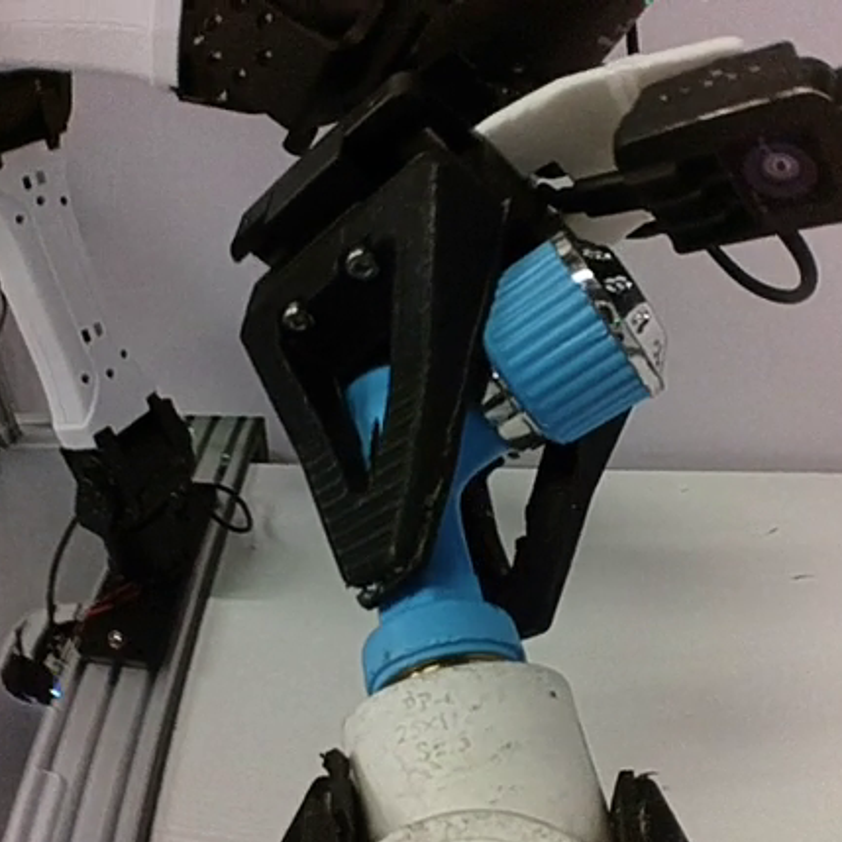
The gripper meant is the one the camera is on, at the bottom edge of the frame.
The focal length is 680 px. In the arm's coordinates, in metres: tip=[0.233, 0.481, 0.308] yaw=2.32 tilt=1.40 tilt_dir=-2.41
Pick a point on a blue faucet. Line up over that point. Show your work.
Blue faucet: pixel (450, 599)
Going straight down, the gripper lands at: (493, 810)
Error right in the image ≈ -0.008 m
Error up in the image ≈ 0.029 m
Image right, in the arm's axes = (cos(yaw), sin(yaw)) = (cos(2.32), sin(2.32)) = (-0.681, 0.732)
Image up, in the arm's axes = (-sin(yaw), cos(yaw)) = (-0.732, -0.681)
Move = error right × image right + error up × image up = -0.008 × (-0.681, 0.732) + 0.029 × (-0.732, -0.681) = (-0.016, -0.026) m
Goal = tip + move = (0.233, 0.481) + (-0.016, -0.026) = (0.217, 0.455) m
Length of the move = √((-0.016)² + (-0.026)²) = 0.031 m
Already lined up (within 0.02 m)? 0.031 ≥ 0.02, so no
